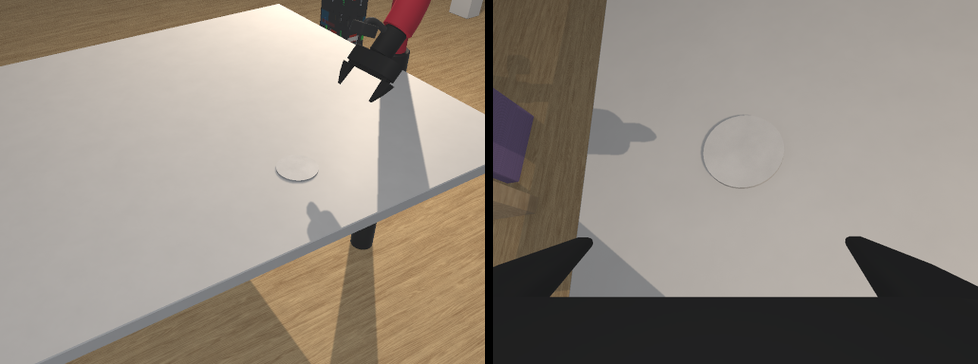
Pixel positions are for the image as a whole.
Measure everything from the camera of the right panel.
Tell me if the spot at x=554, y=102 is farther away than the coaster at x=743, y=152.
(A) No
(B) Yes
B
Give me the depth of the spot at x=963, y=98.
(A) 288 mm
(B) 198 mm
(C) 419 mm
A
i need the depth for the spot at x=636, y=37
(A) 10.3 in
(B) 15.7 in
B
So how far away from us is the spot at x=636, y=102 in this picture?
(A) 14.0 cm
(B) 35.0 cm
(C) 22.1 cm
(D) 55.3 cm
B
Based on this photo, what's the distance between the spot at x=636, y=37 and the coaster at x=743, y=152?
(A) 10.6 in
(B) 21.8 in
A
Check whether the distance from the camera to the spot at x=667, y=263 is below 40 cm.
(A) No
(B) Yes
B
